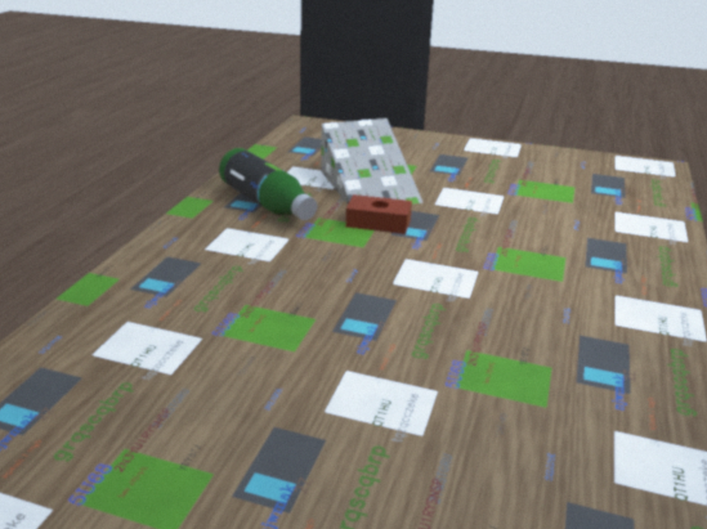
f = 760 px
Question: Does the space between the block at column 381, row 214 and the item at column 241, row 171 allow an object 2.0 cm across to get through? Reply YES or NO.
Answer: YES.

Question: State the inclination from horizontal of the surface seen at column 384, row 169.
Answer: 27°.

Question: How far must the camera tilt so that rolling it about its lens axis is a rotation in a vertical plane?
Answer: 28°.

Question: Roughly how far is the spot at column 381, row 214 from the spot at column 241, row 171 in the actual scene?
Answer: 20.3 cm.

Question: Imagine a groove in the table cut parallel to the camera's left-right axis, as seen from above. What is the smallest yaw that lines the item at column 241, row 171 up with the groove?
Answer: 52°.

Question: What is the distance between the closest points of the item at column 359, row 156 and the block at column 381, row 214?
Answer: 0.7 cm.

